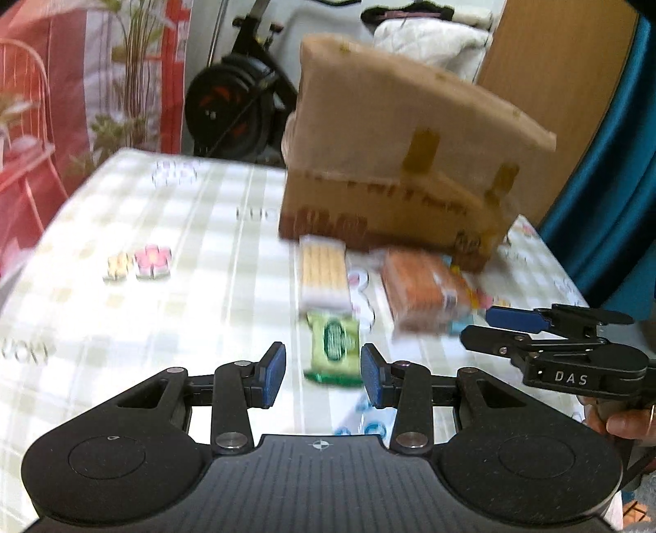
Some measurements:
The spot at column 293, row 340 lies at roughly 0.267 m from the camera.
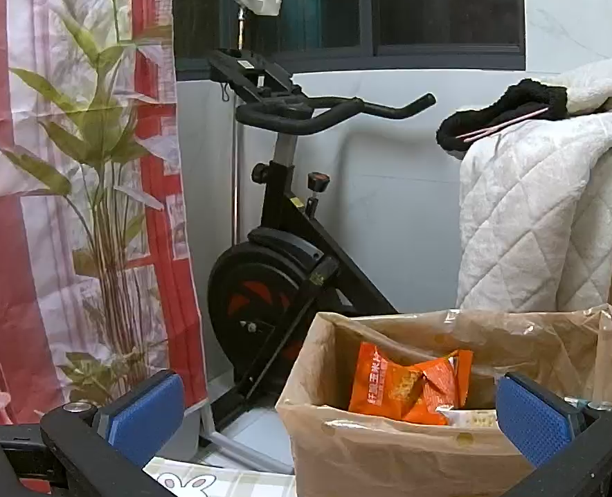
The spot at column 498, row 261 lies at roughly 0.850 m from the camera.
